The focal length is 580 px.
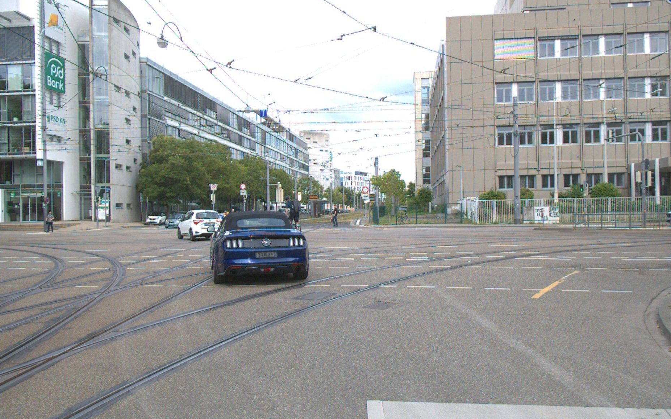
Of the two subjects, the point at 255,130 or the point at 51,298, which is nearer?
the point at 51,298

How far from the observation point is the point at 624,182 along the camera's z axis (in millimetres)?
63824

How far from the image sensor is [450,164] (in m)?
65.8

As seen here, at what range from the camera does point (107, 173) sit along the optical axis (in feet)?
202

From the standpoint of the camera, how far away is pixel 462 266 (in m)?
13.7

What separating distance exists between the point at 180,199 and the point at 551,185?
45.6 metres

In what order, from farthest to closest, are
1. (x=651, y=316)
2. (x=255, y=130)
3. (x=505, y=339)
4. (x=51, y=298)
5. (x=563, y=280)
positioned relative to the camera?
(x=255, y=130) > (x=563, y=280) > (x=51, y=298) > (x=651, y=316) > (x=505, y=339)

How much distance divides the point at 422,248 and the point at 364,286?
9.16 meters

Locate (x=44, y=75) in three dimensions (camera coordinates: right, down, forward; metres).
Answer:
(-30.61, -13.45, 61.84)

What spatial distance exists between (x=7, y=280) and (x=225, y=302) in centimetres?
631

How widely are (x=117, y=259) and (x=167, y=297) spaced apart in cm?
872

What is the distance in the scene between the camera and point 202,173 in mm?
72809

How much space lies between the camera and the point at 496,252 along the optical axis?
16.9m

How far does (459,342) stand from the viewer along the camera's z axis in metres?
6.63

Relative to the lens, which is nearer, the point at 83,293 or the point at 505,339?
the point at 505,339

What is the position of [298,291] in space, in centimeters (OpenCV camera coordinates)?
(-64, 135, 1006)

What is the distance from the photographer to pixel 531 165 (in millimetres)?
64539

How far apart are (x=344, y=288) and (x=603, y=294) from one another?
173 inches

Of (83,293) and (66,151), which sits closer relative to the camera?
(83,293)

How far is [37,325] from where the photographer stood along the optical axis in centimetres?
761

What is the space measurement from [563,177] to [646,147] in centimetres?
915

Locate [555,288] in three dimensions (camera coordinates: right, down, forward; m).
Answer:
(3.95, 1.34, 10.43)

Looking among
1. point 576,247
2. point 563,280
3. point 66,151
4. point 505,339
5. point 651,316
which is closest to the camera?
point 505,339
